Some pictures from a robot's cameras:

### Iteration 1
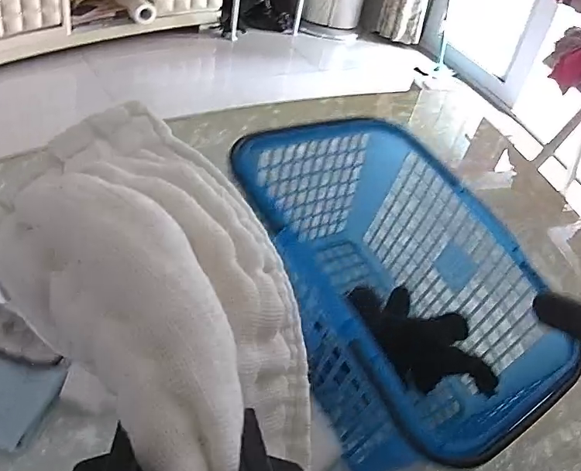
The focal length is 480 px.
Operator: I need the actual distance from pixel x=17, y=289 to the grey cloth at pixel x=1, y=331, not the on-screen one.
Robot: About 26.3 cm, straight-line.
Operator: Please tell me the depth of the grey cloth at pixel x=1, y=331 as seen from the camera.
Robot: The grey cloth at pixel x=1, y=331 sits about 30.2 cm away.

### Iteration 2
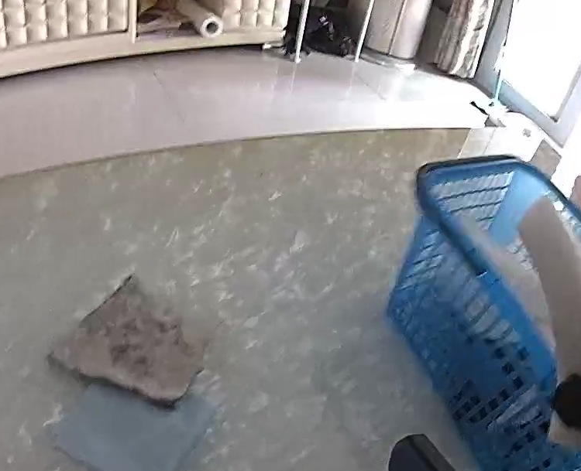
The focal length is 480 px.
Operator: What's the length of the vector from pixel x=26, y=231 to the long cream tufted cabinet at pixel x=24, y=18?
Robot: Roughly 117.5 cm.
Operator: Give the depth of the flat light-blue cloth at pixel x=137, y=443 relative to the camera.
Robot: It's 26.0 cm away.
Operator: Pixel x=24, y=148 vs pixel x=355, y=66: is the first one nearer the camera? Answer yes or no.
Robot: Yes

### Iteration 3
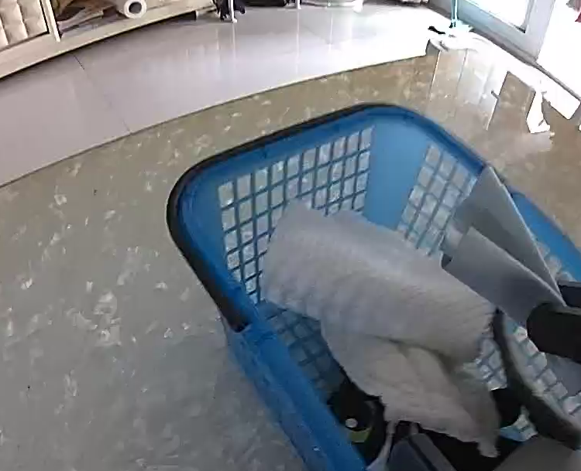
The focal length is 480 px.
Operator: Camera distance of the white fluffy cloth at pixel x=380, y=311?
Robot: I'd say 23.7 cm.
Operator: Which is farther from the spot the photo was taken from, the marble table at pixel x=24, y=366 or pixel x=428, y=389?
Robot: the marble table at pixel x=24, y=366
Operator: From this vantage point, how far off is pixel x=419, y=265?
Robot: Around 25.7 cm.
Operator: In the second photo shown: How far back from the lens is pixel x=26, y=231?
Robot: About 36.6 cm.
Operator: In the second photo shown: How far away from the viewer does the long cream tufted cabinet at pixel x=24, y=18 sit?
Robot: Close to 116.5 cm.
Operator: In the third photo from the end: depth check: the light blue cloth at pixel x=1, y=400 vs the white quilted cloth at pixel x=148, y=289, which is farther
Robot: It would be the light blue cloth.
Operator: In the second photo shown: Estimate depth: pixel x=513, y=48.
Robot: Pixel x=513, y=48 sits about 189.0 cm away.
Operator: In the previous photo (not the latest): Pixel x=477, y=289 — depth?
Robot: About 28.5 cm.
